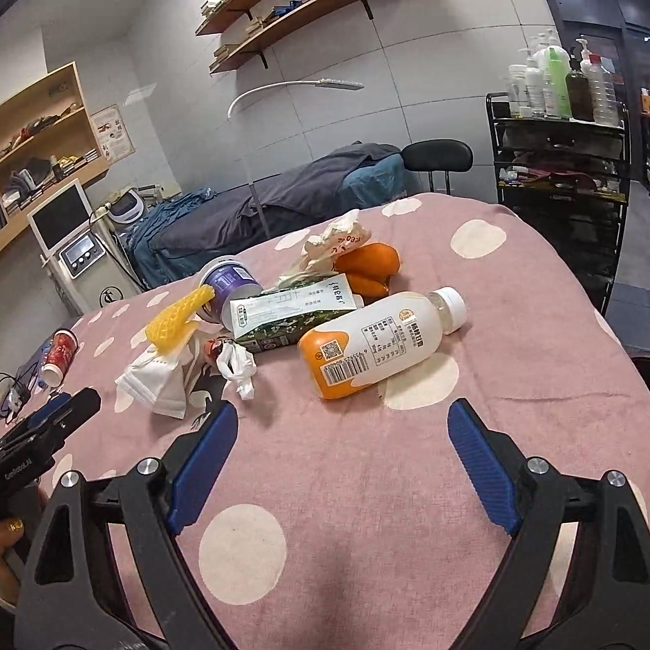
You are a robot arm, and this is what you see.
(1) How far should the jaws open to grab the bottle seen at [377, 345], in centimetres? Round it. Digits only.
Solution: 6
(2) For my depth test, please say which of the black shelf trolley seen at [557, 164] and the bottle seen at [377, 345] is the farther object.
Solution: black shelf trolley
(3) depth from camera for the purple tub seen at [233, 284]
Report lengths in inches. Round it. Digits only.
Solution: 13
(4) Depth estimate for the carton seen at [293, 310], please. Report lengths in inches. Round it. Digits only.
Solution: 11
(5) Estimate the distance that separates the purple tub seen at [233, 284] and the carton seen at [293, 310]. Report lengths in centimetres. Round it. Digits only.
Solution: 9
